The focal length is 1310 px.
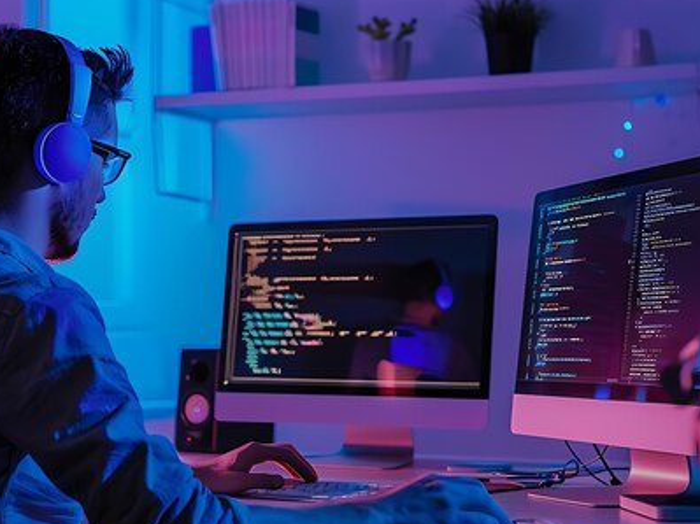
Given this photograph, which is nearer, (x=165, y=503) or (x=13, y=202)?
(x=165, y=503)

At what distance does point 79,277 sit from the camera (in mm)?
2916

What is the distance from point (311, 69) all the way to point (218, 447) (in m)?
0.93

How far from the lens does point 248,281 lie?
270cm

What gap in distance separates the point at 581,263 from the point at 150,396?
1.35 m

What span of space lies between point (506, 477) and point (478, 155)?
94 centimetres

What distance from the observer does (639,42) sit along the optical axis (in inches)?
111

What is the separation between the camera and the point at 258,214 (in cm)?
329

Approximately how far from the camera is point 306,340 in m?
2.62

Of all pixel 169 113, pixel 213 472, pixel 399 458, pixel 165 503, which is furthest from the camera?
pixel 169 113

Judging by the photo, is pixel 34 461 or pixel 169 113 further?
pixel 169 113

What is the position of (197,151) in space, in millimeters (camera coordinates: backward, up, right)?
(-3288, 278, -383)

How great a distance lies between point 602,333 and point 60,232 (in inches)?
34.8

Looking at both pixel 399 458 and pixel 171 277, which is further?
pixel 171 277

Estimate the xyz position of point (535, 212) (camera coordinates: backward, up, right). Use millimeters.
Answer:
(-2390, 89, 336)

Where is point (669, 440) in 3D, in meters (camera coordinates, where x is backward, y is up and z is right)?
(-1.88, -0.25, 0.45)

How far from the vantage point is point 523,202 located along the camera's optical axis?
3057 millimetres

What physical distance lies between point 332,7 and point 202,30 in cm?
32

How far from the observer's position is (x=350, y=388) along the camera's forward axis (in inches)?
101

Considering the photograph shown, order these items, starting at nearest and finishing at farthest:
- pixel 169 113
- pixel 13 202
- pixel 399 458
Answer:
pixel 13 202 < pixel 399 458 < pixel 169 113

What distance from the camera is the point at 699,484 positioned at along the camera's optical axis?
1.97 m

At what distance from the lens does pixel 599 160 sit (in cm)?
298

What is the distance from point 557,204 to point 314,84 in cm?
94
